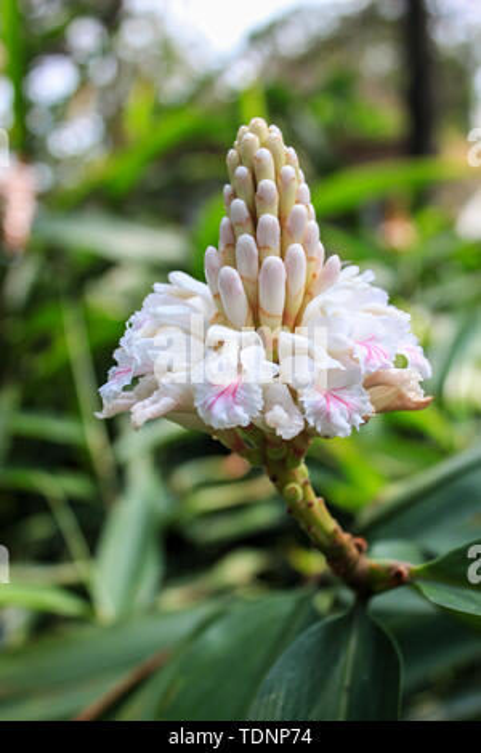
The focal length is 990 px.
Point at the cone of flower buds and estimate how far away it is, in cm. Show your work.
Location: (266, 324)
Edges: (222, 439), (295, 154)
Span in the image = √((295 − 222)² + (439 − 154)²) = 294 px
Actual span ≈ 10.2 cm
Depth = focal length × actual span ÷ span in the image = 990 × 10.2 ÷ 294 = 34.3 cm
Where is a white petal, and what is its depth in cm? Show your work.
Location: (228, 404)
Edges: (196, 404), (262, 402)
Span in the image = √((262 − 196)² + (404 − 402)²) = 66 px
Actual span ≈ 2.1 cm
Depth = focal length × actual span ÷ span in the image = 990 × 2.1 ÷ 66 = 31.5 cm
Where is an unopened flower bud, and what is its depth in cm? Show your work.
Location: (294, 282)
Edges: (291, 327), (297, 244)
Span in the image = √((297 − 291)² + (327 − 244)²) = 83 px
Actual span ≈ 2.9 cm
Depth = focal length × actual span ÷ span in the image = 990 × 2.9 ÷ 83 = 34.6 cm
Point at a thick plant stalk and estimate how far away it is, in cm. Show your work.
Location: (327, 526)
Edges: (265, 449), (382, 590)
Span in the image = √((382 − 265)² + (590 − 449)²) = 183 px
Actual span ≈ 6.6 cm
Depth = focal length × actual span ÷ span in the image = 990 × 6.6 ÷ 183 = 35.7 cm
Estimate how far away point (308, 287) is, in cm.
35.9
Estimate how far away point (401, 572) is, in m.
0.356
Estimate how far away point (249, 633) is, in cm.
43.6
